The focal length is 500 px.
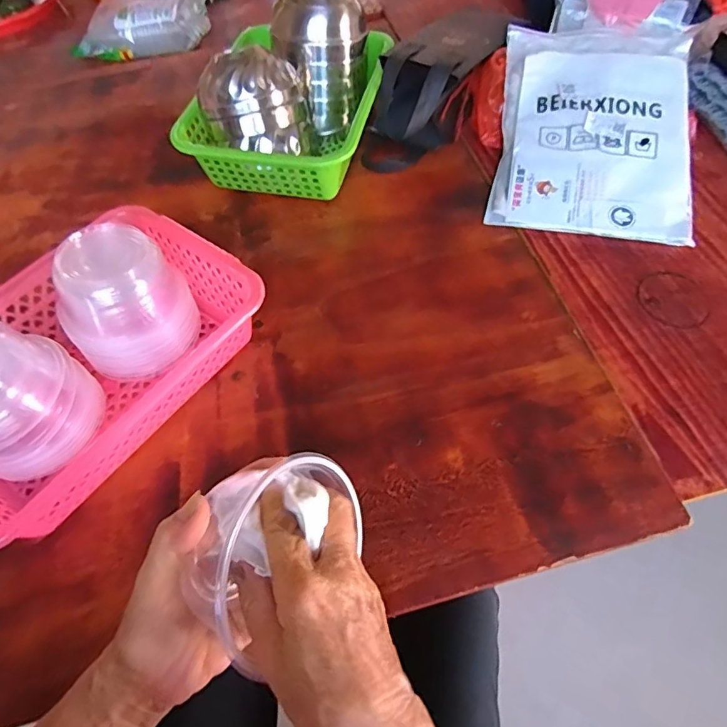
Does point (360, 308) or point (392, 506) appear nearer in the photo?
point (392, 506)

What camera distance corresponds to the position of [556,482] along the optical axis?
1.384 ft

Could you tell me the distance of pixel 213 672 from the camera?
11.55 inches

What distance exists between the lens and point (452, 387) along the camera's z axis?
0.476 m

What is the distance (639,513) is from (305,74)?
620 millimetres

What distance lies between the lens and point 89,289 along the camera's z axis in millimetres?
428

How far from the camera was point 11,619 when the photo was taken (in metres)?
0.385

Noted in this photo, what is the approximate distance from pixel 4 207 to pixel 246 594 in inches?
25.84

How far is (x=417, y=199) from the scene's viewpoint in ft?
2.037

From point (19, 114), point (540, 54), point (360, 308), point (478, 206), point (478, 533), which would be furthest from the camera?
point (19, 114)

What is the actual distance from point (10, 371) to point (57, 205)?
1.193 ft

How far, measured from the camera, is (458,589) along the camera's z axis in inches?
15.03

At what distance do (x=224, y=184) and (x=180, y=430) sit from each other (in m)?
0.333

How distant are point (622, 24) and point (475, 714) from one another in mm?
825

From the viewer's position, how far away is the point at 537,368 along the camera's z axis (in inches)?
19.04

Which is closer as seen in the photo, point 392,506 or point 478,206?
point 392,506

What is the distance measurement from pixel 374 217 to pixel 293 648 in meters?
0.492

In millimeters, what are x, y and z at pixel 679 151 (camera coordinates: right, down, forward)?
(371, -249, 587)

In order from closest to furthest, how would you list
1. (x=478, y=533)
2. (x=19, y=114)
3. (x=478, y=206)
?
(x=478, y=533)
(x=478, y=206)
(x=19, y=114)

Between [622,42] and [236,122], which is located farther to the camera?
[622,42]

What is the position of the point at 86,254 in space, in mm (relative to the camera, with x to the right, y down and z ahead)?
(-241, -95, 435)

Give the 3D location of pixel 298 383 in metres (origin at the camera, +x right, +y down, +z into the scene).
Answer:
(-0.064, 0.019, 0.486)

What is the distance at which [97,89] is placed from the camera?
805 mm
